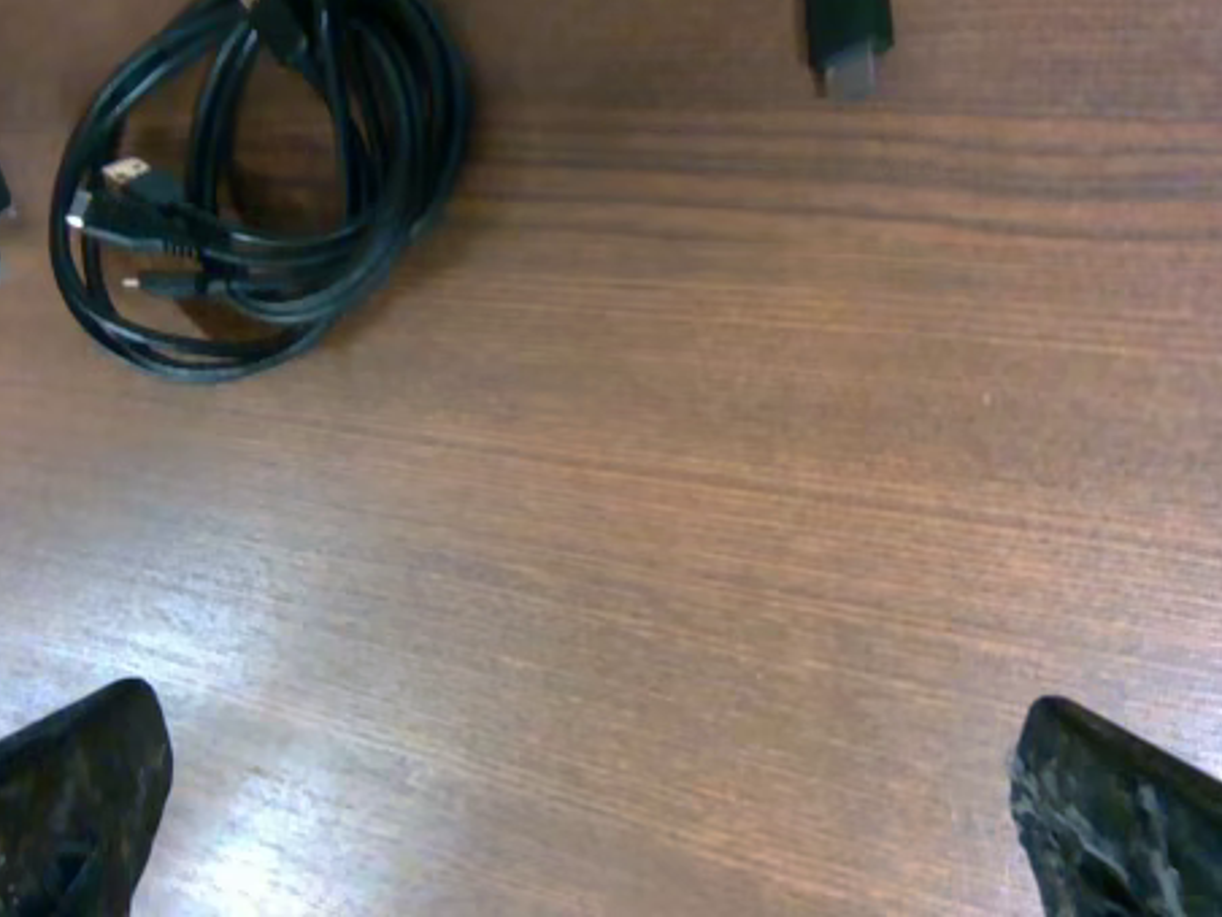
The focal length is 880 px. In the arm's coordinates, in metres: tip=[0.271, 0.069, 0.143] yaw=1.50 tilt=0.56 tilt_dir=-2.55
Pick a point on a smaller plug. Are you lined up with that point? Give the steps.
Smaller plug: pixel (850, 9)
Where the gripper would land: (803, 559)
Gap right in the image ~ 0.013 m
Gap up in the image ~ 0.142 m
Image right, in the arm's axes = (cos(yaw), sin(yaw)) = (cos(1.50), sin(1.50)) = (0.071, 0.997)
Image up, in the arm's axes = (-sin(yaw), cos(yaw)) = (-0.997, 0.071)
Move = gap right * image right + gap up * image up = 0.013 * (0.071, 0.997) + 0.142 * (-0.997, 0.071) = (-0.141, 0.023) m
New position = tip + move = (0.271, 0.069) + (-0.141, 0.023) = (0.130, 0.092) m
Length of the move = sqrt((-0.141)**2 + 0.023**2) = 0.143 m
Lined up (within 0.02 m)? 0.143 >= 0.02, so no
